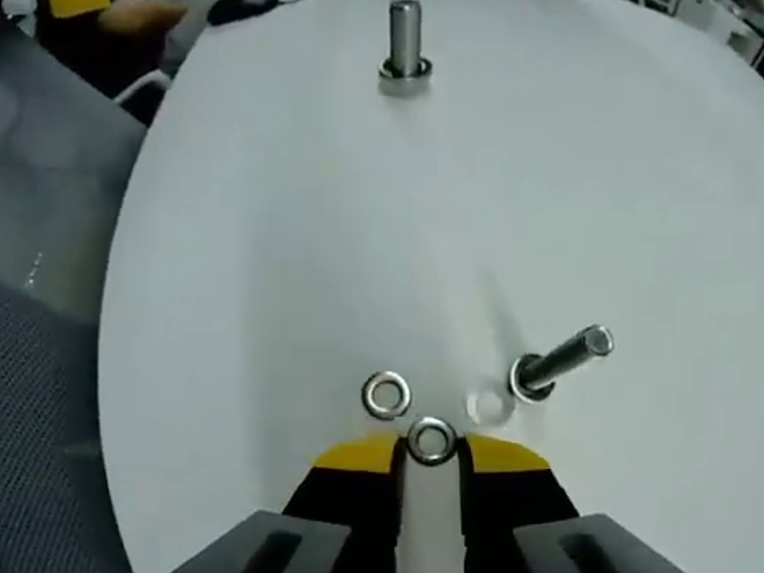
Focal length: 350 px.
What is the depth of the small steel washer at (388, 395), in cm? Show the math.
Physical size ≈ 1.9 cm
Edges: (362, 395), (411, 395)
Size in the image = 411 - 362 = 49 px
Depth = focal length × physical size / size in the image = 350 × 1.9 / 49 = 13.6 cm
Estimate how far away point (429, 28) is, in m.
0.260
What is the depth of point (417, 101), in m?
0.203
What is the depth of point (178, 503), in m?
0.101
